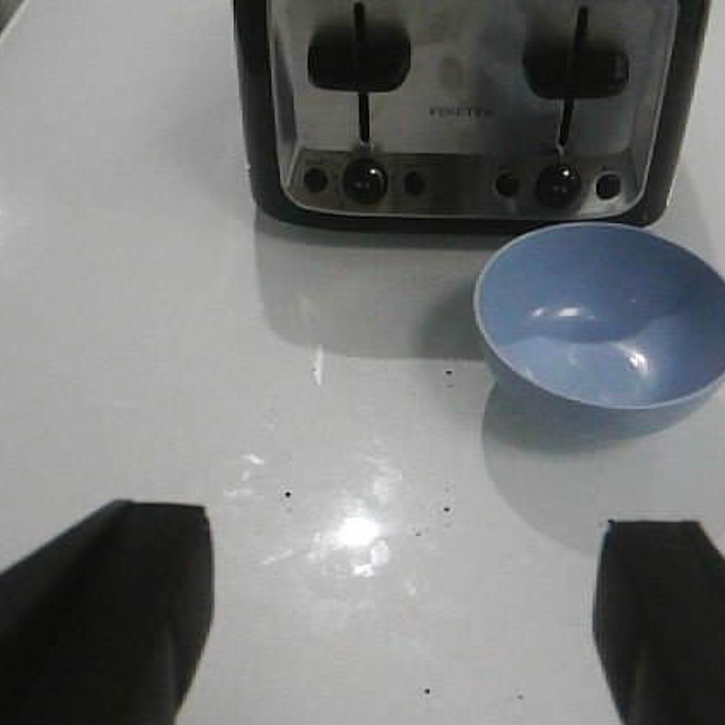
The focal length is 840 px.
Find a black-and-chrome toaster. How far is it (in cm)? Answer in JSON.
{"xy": [444, 115], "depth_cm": 48.0}
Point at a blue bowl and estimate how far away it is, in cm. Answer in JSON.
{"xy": [612, 330], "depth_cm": 48.0}
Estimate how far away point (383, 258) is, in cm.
53.5
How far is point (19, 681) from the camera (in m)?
0.08
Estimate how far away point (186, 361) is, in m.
0.47
